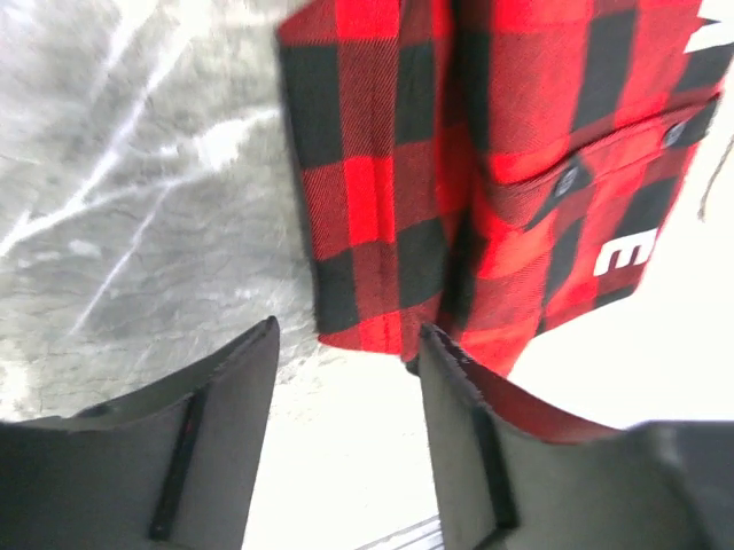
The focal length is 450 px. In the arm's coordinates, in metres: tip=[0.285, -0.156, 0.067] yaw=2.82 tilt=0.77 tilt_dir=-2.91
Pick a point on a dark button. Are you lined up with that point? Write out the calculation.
Dark button: at (673, 134)
Spot straight below the gripper: (268, 270)
Offset right in the picture ≈ 0.189 m
Offset up in the picture ≈ 0.043 m
Picture right, in the arm's axes = (cos(yaw), sin(yaw)) = (cos(2.82), sin(2.82)) = (-0.949, 0.316)
Picture up, in the arm's axes = (-sin(yaw), cos(yaw)) = (-0.316, -0.949)
Move = offset right × picture right + offset up × picture up = 0.189 × (-0.949, 0.316) + 0.043 × (-0.316, -0.949) = (-0.193, 0.019) m
Target = tip + move = (0.285, -0.156) + (-0.193, 0.019) = (0.092, -0.137) m
Length of the move = √((-0.193)² + 0.019²) = 0.194 m
Lined up (within 0.02 m)? 0.194 ≥ 0.02, so no
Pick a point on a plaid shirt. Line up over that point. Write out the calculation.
Plaid shirt: at (496, 149)
Spot straight below the gripper: (268, 270)
Offset right in the picture ≈ 0.067 m
Offset up in the picture ≈ 0.050 m
Picture right, in the arm's axes = (cos(yaw), sin(yaw)) = (cos(2.82), sin(2.82)) = (-0.949, 0.316)
Picture up, in the arm's axes = (-sin(yaw), cos(yaw)) = (-0.316, -0.949)
Move = offset right × picture right + offset up × picture up = 0.067 × (-0.949, 0.316) + 0.050 × (-0.316, -0.949) = (-0.079, -0.026) m
Target = tip + move = (0.285, -0.156) + (-0.079, -0.026) = (0.206, -0.182) m
Length of the move = √((-0.079)² + (-0.026)²) = 0.083 m
Lined up before the move (within 0.02 m)? 0.083 ≥ 0.02, so no
